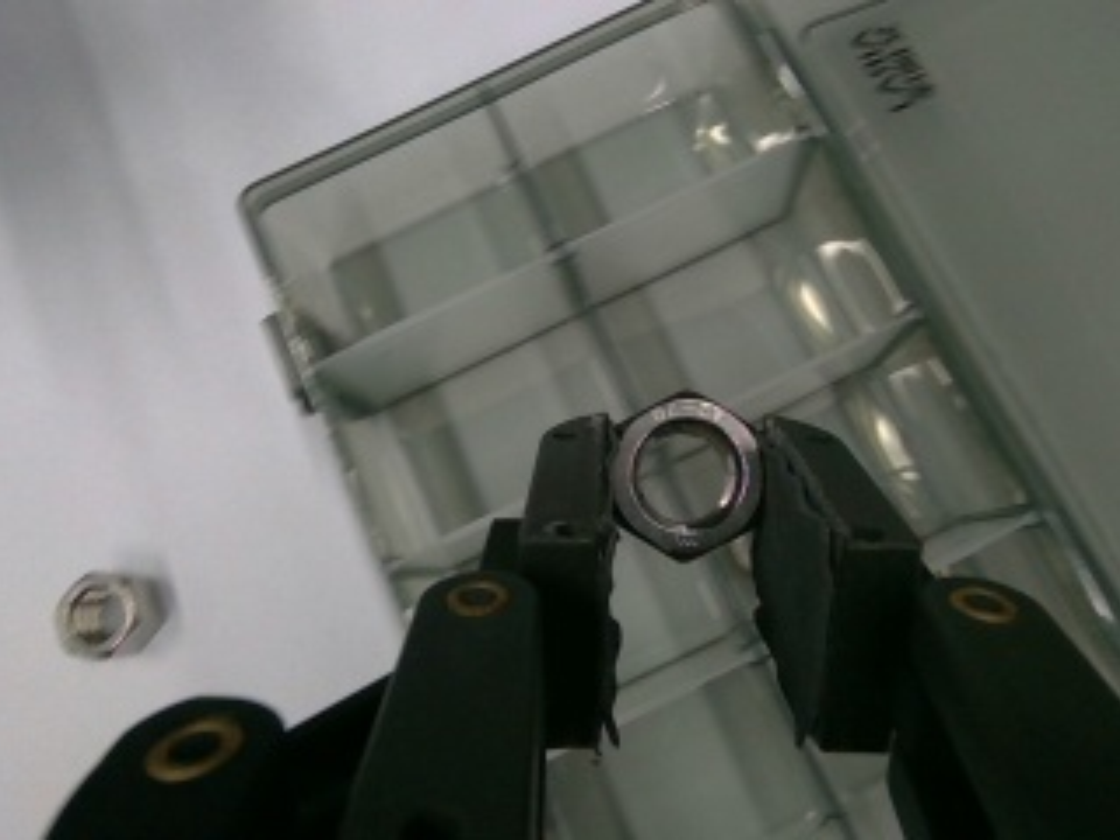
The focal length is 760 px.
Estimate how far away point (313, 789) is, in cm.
6.3
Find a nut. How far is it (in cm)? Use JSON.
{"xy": [110, 617], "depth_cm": 20.5}
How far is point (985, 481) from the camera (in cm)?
19.3
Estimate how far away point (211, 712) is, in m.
0.061
